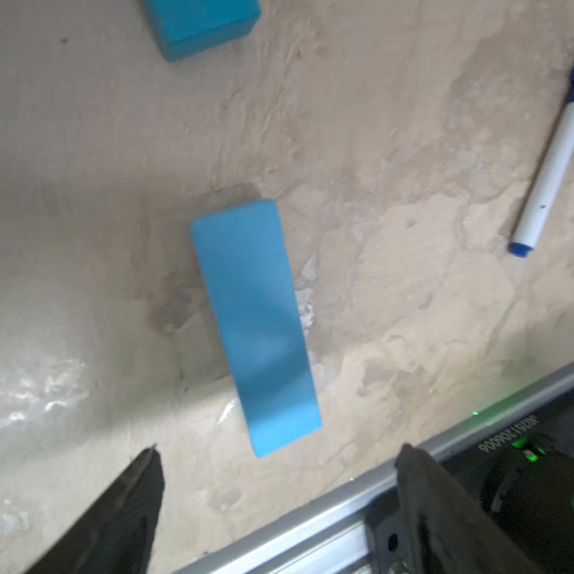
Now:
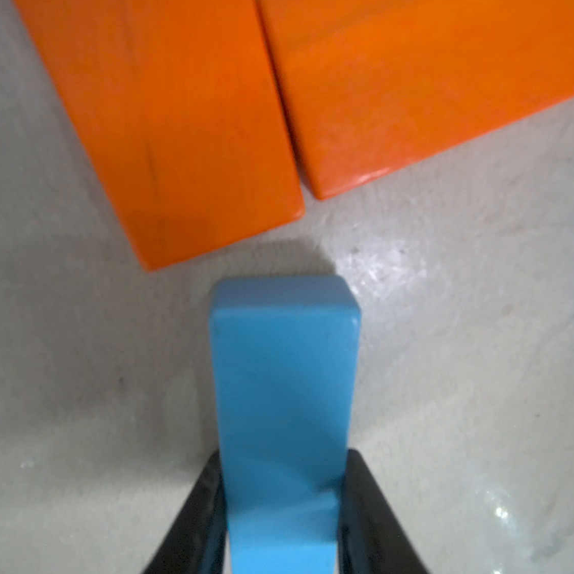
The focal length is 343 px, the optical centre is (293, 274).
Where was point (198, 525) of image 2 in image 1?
on the gripper
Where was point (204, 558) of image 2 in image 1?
on the gripper
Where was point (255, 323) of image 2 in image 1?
moved
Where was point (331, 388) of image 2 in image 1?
moved
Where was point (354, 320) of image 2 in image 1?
moved
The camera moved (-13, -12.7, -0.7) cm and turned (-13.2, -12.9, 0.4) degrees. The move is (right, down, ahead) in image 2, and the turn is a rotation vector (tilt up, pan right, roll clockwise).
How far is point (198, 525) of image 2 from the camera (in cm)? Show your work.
In image 1: it moves with the camera, so can't triangulate
Estimated depth ~ 6.8 cm
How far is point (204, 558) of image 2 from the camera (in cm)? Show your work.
In image 1: it moves with the camera, so can't triangulate
Estimated depth ~ 6.7 cm
